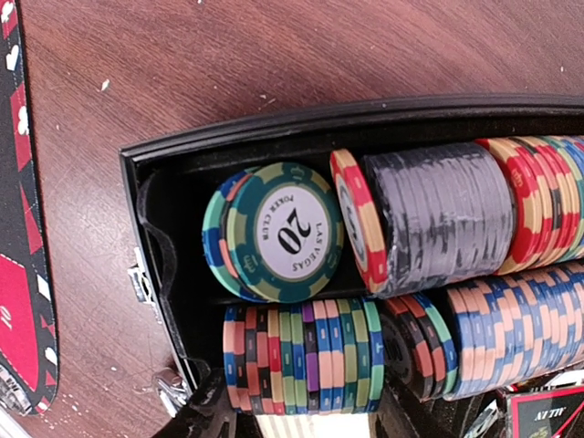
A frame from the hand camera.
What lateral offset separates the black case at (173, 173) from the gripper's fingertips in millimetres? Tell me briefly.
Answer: Something like 37 millimeters left.
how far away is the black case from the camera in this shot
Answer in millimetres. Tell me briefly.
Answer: Its depth is about 85 millimeters.
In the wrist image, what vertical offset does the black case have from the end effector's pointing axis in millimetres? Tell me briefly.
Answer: Should be 64 millimeters up.
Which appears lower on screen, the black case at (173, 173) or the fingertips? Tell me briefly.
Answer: The fingertips are lower in the shot.
